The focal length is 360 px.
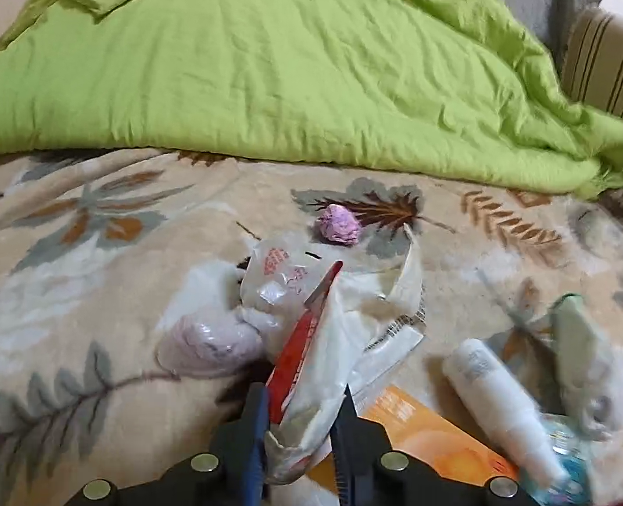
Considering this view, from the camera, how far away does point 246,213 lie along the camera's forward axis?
0.919 feet

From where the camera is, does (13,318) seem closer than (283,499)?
No

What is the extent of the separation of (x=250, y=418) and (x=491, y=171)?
0.464 m

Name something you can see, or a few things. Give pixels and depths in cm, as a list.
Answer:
- lilac wad (208, 347): 13.9 cm
- small pink paper ball (337, 223): 26.5 cm
- leaf-patterned blanket (10, 437): 10.6 cm
- crumpled white-and-red plastic wrapper (331, 344): 11.3 cm
- green quilt (273, 59): 36.7 cm

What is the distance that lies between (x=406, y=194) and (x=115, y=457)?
0.350 m

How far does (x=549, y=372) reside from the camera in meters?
0.204

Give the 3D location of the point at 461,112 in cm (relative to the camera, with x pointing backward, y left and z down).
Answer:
(-48.9, -22.9, -22.1)

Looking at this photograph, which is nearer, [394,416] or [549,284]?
[394,416]

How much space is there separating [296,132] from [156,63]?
176 millimetres

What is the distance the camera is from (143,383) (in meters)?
0.142

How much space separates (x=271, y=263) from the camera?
0.188 meters

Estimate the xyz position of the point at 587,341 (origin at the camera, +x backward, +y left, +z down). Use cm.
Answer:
(-16.5, -16.9, 4.7)

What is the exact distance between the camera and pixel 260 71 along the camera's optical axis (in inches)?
14.24

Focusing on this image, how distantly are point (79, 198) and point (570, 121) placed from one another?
759 millimetres

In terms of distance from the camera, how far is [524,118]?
1.764ft

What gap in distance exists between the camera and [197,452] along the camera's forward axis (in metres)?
0.127

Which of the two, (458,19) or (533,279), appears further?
(458,19)

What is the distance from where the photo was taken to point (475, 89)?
20.36 inches
